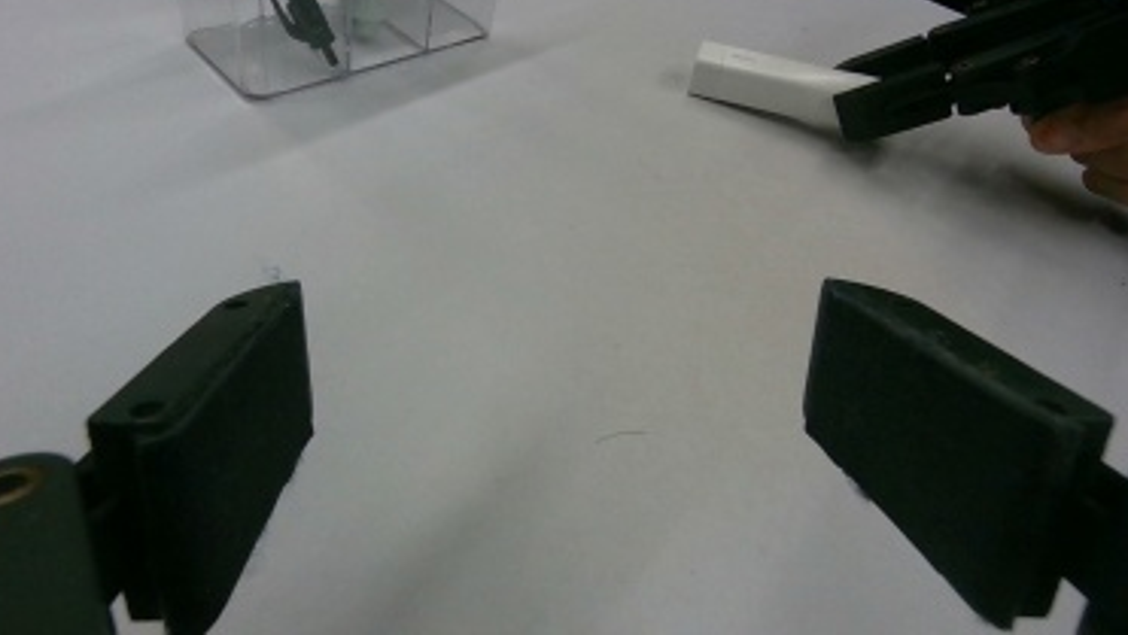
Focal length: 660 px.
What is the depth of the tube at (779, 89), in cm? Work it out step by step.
Physical size ~ 2.5 cm
Endpoints: (774, 112), (786, 59)
Apparent size = sqrt((786 - 774)**2 + (112 - 59)**2) = 54 px
Depth = focal length * physical size / apparent size = 660 * 2.5 / 54 = 30.6 cm
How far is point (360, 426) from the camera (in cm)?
16.7
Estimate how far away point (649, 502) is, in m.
0.167
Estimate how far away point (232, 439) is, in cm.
7.4
